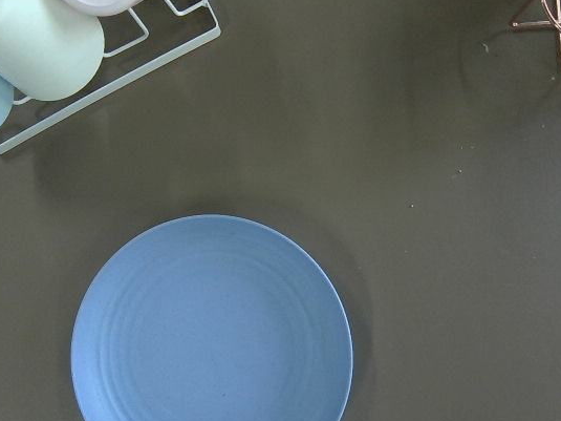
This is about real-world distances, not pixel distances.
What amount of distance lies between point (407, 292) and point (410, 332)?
0.107 ft

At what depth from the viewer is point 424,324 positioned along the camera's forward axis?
1.317 ft

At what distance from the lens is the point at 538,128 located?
41.0cm

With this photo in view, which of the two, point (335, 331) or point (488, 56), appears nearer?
point (335, 331)

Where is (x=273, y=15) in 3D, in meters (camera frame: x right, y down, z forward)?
(-0.006, -0.169, 0.429)

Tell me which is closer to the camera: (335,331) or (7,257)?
(335,331)

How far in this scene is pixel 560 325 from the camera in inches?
15.61

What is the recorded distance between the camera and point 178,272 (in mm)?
408

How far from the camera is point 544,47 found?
416mm

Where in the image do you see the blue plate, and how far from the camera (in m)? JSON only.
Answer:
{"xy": [213, 345], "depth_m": 0.405}

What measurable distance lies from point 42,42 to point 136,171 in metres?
0.145

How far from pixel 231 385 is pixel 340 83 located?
0.271 metres

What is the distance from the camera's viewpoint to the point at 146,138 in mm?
426

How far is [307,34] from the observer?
426mm

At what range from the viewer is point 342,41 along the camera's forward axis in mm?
424

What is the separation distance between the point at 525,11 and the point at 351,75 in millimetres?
155

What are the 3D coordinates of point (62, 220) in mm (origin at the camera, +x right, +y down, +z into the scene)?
(-191, 9, 424)
